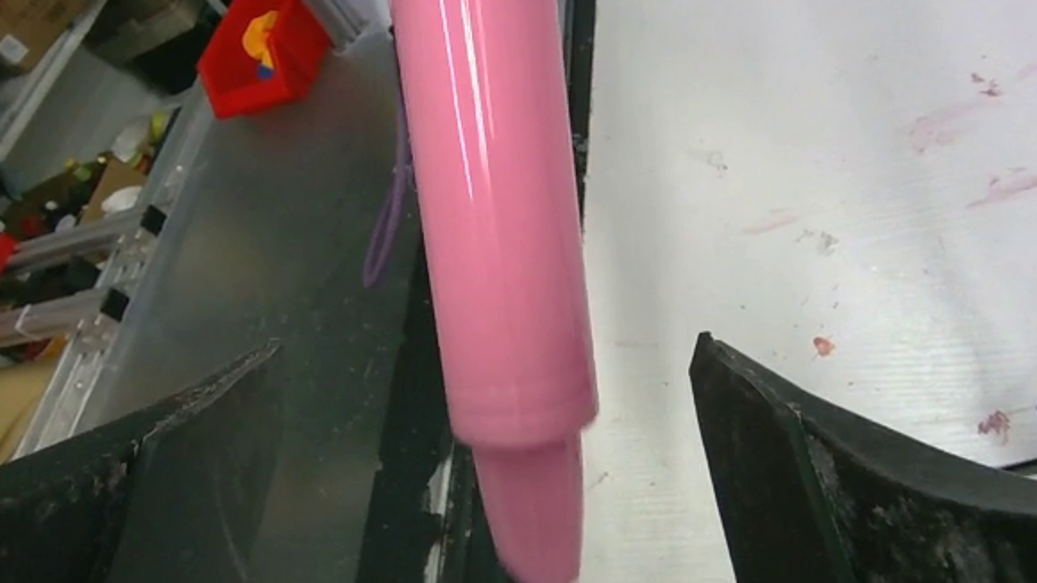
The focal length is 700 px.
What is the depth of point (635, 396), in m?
0.45
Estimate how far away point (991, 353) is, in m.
0.37
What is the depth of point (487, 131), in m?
0.13
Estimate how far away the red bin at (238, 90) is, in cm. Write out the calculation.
Real span ≈ 15.8 cm
Opposite edges: (198, 71), (321, 25)
Span in pixels = sqrt((321 - 198)^2 + (71 - 25)^2) = 131 px
Depth = focal length * real span / span in pixels = 700 * 15.8 / 131 = 84.4 cm
